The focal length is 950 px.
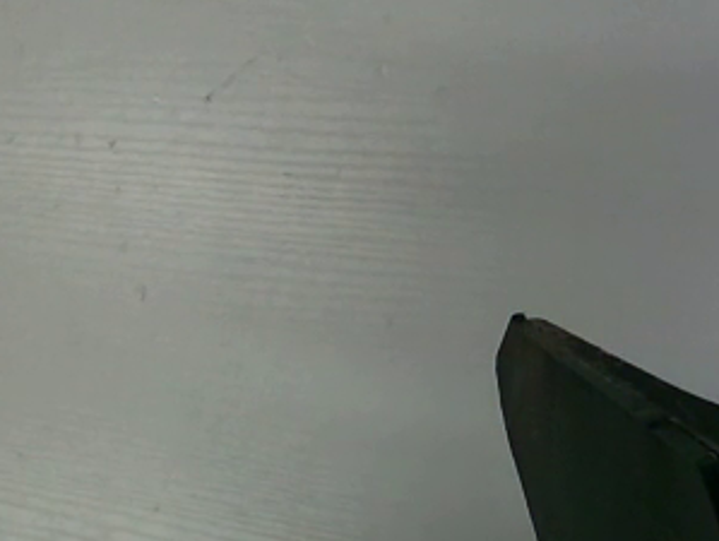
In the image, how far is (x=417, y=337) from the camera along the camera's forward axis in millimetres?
302

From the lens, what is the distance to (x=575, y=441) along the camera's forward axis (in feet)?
0.404

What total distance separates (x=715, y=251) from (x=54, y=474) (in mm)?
217

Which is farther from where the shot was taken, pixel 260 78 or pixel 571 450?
pixel 260 78

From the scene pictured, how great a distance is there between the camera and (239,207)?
305 mm

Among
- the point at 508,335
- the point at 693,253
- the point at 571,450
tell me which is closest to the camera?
the point at 571,450

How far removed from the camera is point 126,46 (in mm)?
308

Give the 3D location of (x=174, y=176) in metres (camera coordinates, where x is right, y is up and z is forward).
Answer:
(-0.061, 0.031, 0.306)

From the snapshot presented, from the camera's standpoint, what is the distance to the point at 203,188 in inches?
12.04

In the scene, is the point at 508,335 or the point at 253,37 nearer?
the point at 508,335

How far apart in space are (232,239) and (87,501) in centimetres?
9.7

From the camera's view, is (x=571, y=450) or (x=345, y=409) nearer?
(x=571, y=450)

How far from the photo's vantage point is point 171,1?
1.011 ft

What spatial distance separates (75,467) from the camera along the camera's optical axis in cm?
30.4

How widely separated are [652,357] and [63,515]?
0.624 feet

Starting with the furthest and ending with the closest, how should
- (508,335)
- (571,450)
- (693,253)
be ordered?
(693,253) → (508,335) → (571,450)

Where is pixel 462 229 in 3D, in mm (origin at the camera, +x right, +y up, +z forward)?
(31, 13, 302)

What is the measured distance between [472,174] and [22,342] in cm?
15.6

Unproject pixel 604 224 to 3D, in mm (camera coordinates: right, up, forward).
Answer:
(73, 14, 301)

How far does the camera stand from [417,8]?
30.5 cm

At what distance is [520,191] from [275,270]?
0.262 ft

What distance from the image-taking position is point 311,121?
30.5 cm

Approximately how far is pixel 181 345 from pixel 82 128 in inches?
3.15
